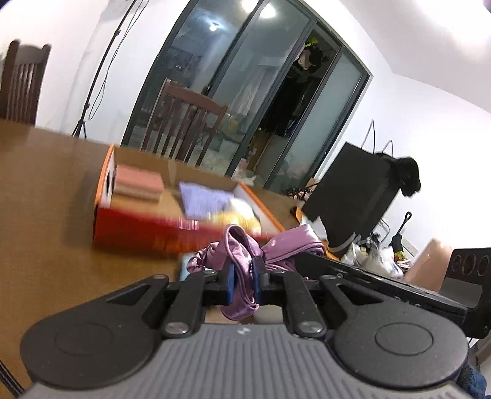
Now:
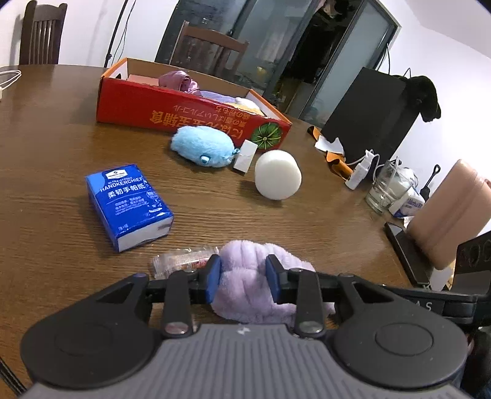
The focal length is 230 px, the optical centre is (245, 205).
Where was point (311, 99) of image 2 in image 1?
[284, 155]
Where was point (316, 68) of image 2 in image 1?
[288, 120]
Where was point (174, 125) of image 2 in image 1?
[176, 251]
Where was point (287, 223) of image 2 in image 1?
hidden
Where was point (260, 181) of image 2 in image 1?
[268, 314]
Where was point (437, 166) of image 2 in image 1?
[409, 213]
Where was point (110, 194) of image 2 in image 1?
hidden
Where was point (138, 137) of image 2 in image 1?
[142, 269]
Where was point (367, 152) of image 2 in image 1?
[353, 247]
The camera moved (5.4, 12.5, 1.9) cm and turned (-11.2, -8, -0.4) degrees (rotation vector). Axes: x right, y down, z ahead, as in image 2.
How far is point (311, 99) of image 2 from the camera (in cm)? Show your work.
Same point in image 1: (284, 155)
Lens distortion: too large to triangulate
Depth ≈ 239.5 cm
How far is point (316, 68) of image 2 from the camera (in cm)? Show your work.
Same point in image 1: (288, 120)
Lens distortion: too large to triangulate
Depth ≈ 275.5 cm
